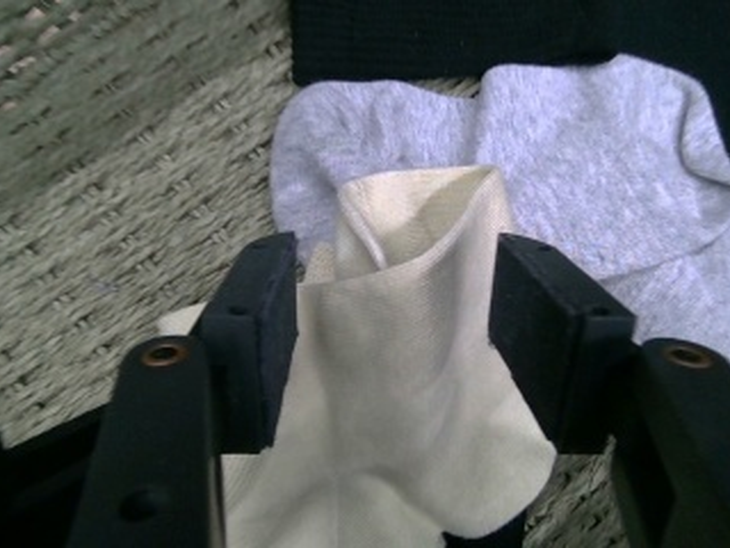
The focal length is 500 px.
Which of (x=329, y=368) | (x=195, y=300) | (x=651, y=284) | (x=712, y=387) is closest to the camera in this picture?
(x=712, y=387)

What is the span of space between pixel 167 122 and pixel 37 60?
0.047 metres

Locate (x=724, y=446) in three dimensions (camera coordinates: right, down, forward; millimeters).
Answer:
(40, 19, 55)

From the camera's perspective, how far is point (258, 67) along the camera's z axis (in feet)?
0.556

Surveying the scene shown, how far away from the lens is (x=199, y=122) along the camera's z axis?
16.7cm

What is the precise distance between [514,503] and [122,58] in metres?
0.183

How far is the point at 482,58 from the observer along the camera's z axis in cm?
16.5

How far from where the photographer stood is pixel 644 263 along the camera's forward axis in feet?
0.456

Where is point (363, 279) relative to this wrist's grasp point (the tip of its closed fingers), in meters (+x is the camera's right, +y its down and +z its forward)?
(-0.010, -0.001, 0.000)

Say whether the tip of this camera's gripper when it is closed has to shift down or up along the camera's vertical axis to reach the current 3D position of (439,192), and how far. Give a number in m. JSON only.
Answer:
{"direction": "up", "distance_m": 0.024}

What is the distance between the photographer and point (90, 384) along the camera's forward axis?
0.523 ft

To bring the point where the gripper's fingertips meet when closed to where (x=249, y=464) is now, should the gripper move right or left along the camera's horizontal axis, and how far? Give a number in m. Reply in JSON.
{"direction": "left", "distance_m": 0.035}

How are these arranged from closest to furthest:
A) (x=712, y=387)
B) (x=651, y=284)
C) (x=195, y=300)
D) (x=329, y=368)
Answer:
(x=712, y=387) → (x=329, y=368) → (x=651, y=284) → (x=195, y=300)

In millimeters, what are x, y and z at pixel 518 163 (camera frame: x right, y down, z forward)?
(48, -34, 153)

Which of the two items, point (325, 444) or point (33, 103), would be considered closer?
point (325, 444)

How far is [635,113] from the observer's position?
15.6 cm

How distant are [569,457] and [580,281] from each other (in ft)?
0.336

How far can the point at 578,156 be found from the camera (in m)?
0.151

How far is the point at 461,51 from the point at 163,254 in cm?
12.1

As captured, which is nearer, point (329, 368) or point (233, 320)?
point (233, 320)

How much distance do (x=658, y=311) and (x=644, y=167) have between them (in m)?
0.042

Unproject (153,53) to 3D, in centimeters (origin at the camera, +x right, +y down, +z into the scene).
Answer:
(-7.2, -7.5, 16.7)

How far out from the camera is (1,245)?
16.1cm

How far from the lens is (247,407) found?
0.081 m

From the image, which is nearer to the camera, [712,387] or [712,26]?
[712,387]

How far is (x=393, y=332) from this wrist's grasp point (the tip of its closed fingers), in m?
0.012

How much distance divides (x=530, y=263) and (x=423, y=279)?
0.086 feet
